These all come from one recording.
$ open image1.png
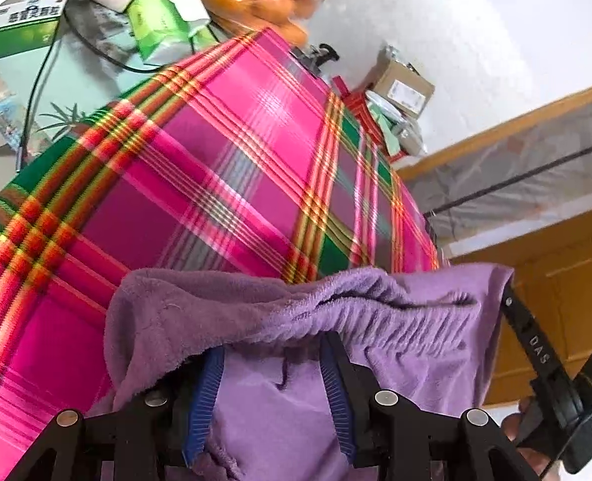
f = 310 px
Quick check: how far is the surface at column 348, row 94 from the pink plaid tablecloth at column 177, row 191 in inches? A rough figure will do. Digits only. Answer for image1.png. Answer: 45
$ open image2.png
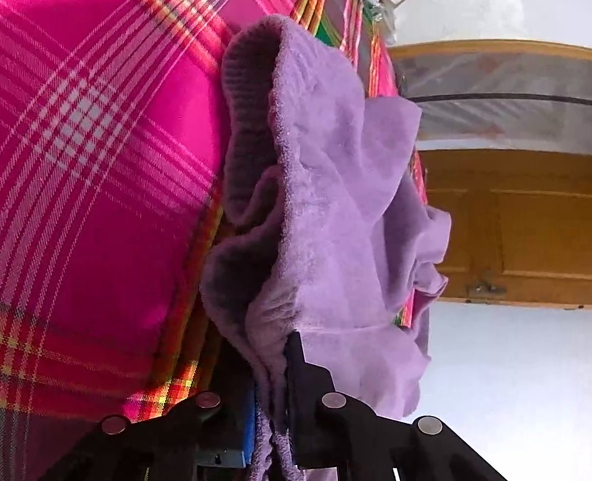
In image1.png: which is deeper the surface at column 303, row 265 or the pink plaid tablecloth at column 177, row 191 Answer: surface at column 303, row 265
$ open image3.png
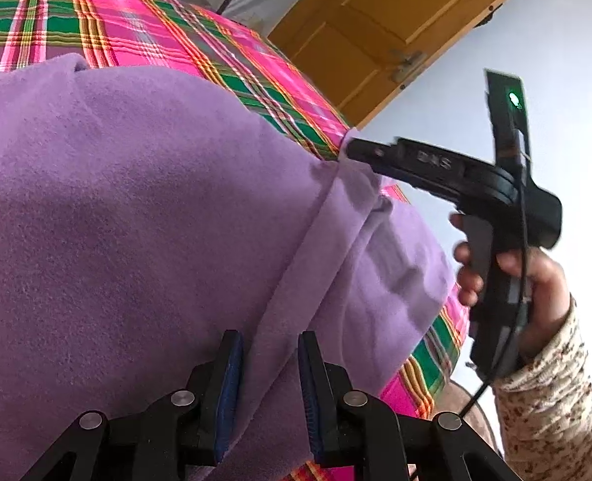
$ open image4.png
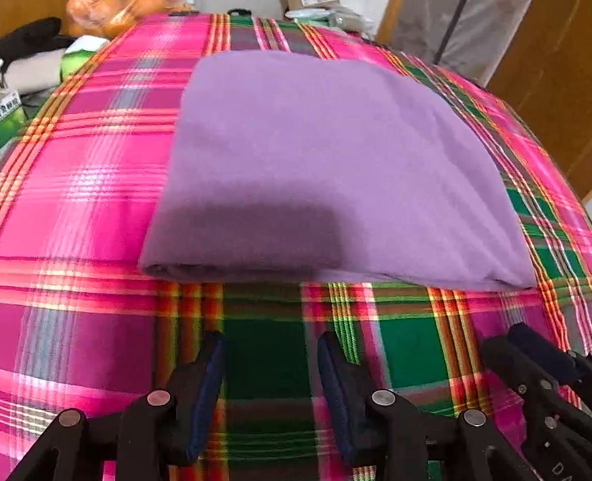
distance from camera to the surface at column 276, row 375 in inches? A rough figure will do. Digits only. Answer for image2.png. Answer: 4
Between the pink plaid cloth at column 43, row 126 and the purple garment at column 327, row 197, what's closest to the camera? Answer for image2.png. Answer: pink plaid cloth
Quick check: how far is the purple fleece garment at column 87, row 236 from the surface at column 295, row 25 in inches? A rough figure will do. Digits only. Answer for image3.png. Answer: 75
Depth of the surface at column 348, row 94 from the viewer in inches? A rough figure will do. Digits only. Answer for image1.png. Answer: 44
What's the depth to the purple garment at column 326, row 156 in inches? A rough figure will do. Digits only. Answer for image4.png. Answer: 6
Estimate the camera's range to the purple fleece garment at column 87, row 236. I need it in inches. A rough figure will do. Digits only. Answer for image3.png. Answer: 4
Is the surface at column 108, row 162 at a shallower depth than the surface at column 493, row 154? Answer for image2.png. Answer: yep
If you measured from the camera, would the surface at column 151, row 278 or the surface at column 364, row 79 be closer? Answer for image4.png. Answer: surface at column 151, row 278
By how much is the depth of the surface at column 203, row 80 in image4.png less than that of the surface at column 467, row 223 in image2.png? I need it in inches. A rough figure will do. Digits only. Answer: 47
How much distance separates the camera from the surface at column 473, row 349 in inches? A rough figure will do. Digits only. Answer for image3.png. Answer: 7
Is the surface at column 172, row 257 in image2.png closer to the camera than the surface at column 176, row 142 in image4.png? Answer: yep
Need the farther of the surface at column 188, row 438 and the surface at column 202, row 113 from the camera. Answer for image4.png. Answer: surface at column 202, row 113
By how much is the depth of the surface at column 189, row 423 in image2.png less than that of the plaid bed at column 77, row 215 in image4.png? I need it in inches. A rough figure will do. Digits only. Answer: 3
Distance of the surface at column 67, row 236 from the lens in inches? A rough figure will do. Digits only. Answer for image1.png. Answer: 4
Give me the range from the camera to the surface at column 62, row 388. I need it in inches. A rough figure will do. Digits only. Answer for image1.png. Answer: 3
